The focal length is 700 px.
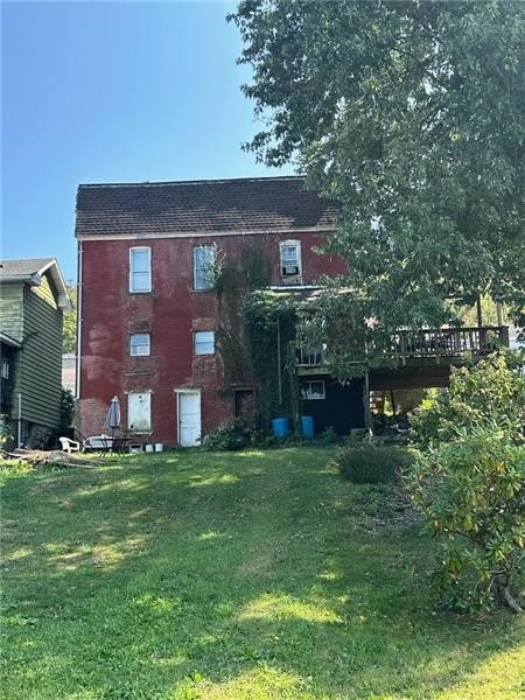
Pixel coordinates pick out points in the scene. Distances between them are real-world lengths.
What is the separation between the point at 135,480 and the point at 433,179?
8400mm

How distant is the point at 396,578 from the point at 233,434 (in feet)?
46.5

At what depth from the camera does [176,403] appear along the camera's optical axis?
25094 millimetres

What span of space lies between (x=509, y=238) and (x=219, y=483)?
7.76 m

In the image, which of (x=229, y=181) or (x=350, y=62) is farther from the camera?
(x=229, y=181)

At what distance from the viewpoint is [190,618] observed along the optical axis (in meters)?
7.00

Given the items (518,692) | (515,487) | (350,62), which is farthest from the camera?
(350,62)

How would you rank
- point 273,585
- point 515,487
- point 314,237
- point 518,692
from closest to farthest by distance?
point 518,692, point 515,487, point 273,585, point 314,237

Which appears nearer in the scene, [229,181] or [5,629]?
[5,629]

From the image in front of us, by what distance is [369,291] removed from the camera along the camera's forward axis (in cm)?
1385

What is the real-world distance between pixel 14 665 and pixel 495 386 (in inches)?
239

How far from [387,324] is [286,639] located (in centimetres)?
807

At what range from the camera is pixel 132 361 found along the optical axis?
25.6m

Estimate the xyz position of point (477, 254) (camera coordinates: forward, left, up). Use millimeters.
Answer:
(12852, -3937, 1739)

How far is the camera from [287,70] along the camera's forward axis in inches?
615

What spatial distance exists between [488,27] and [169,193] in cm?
1736

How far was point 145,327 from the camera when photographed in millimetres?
25781

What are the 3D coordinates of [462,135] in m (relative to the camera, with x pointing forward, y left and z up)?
(12.84, -3.66, 3.91)

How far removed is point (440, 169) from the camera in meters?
12.8

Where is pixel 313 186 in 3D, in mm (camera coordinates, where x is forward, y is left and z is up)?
(15945, -1152, 3720)

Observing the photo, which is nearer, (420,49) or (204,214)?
(420,49)

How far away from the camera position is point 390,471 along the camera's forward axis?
13.4 meters

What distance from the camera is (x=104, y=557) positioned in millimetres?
9586
